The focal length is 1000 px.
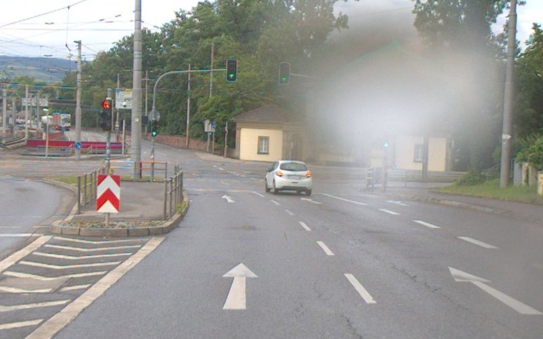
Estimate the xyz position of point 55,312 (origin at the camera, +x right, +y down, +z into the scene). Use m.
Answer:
(-2.26, 1.42, 10.48)

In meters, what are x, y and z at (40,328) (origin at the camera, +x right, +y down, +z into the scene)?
(-2.16, 1.42, 9.36)

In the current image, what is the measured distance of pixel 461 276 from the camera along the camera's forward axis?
14.2 metres

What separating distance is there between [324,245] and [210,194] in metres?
23.4

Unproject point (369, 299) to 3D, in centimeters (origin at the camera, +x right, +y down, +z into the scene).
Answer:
(114, 144, 1160)

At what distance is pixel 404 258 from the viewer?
17067 millimetres

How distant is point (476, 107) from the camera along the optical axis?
185ft

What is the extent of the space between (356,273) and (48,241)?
321 inches

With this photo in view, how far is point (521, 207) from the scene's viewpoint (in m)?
32.8

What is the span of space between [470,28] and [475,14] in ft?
2.93

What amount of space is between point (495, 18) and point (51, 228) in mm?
40123

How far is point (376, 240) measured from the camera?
20.9 meters

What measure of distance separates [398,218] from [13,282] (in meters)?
17.1

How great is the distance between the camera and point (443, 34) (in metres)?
55.2

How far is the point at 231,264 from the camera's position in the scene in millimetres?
15553

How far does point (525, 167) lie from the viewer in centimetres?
4540

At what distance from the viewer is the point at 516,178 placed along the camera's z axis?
4752cm
